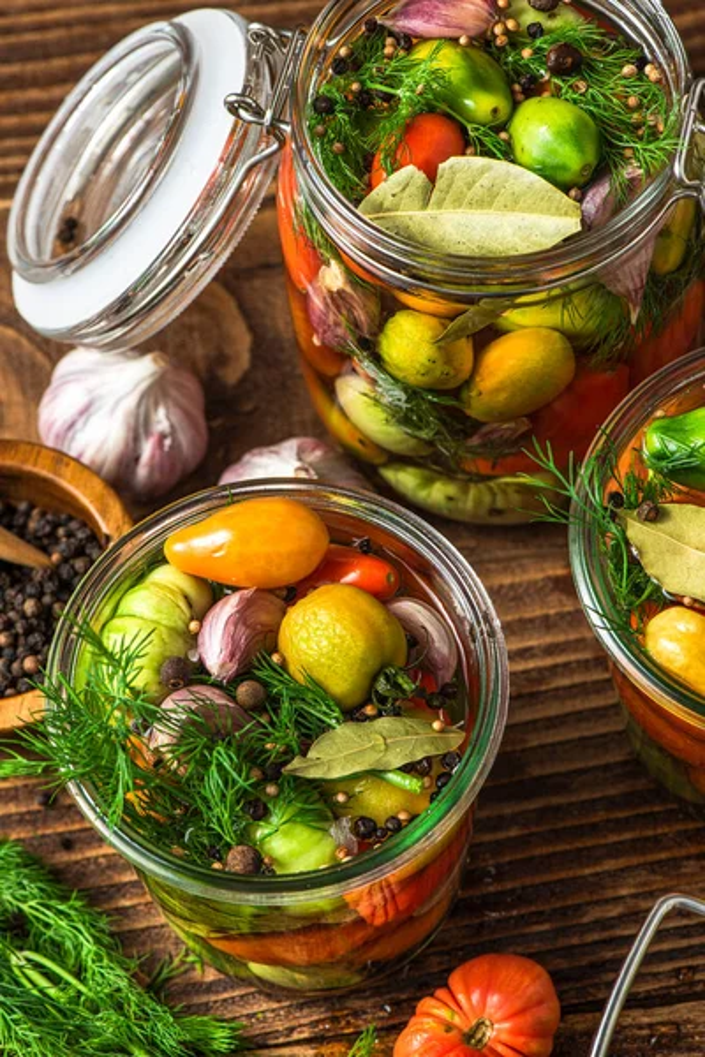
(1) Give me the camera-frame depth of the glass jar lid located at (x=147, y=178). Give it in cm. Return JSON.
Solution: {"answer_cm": 61.8}
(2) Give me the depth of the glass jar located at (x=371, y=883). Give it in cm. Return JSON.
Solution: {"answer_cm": 54.3}
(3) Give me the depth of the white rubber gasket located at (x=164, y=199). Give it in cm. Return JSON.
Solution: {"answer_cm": 61.6}
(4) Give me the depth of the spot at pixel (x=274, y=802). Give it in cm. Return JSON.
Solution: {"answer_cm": 54.7}
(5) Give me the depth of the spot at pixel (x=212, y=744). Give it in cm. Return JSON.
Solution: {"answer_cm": 54.5}
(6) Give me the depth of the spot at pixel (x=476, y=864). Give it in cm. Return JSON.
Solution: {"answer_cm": 63.3}
